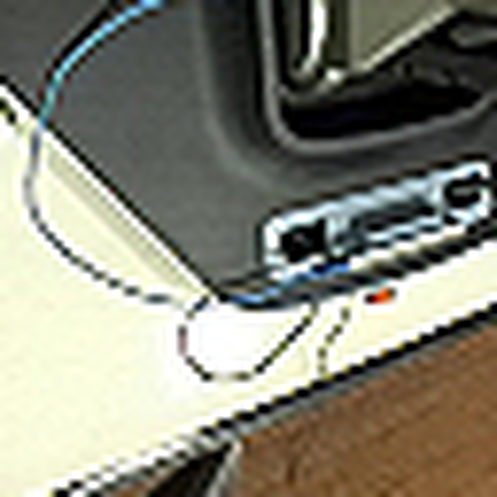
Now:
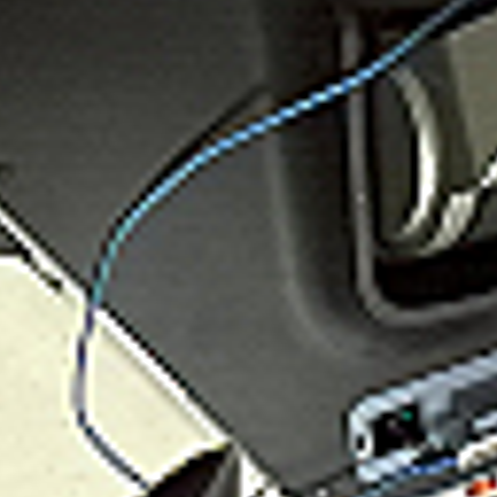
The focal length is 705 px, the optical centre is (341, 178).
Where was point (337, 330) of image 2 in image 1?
[250, 156]
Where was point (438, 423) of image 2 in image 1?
[338, 240]
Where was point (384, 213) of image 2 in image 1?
[289, 58]
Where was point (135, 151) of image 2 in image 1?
out of view
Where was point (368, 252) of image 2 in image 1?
[275, 90]
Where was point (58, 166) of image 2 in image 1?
[7, 6]
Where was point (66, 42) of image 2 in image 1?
out of view
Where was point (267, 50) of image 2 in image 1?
out of view
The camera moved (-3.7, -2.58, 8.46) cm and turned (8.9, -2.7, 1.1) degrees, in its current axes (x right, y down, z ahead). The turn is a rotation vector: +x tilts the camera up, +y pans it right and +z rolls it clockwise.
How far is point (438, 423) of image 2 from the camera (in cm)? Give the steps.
In image 1: (338, 240)
Lens distortion: small
With the camera's turn undone = (338, 240) rotated by (-8.9, 2.7, -1.1) degrees = (374, 353)
Parallax in y = 353 − 423 = -70 px
Pixels from centre = 353 − 178 = 175 px
Depth = (focal length × move down − pixels from centre × move ahead) ÷ parallax = (705 × (-2.58) − 175 × 8.46) ÷ (-70) = (-1818.9 − 1480.5) ÷ (-70) = -3299.4 ÷ (-70) = 47.1 cm
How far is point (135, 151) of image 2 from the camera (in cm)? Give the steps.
In image 1: out of view, so can't triangulate
Depth by eye ≈ 36.3 cm
